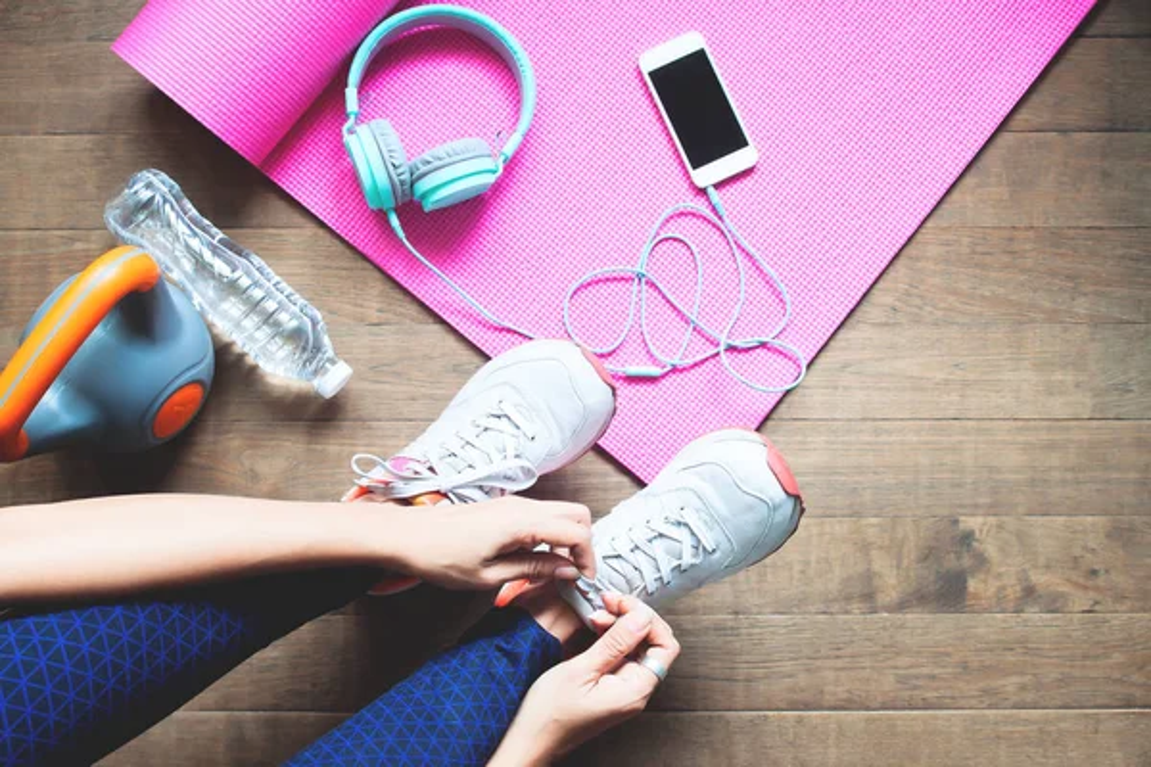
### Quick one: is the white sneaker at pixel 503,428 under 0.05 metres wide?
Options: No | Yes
No

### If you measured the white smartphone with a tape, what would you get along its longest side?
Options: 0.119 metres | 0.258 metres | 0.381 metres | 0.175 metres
0.119 metres

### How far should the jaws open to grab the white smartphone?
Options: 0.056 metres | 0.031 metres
0.056 metres

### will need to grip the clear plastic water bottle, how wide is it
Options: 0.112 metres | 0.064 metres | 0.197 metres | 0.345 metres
0.064 metres

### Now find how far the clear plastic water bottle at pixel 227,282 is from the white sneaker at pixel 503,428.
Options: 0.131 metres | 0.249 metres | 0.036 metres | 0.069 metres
0.249 metres

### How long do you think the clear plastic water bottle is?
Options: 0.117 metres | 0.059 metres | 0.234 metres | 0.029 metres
0.234 metres

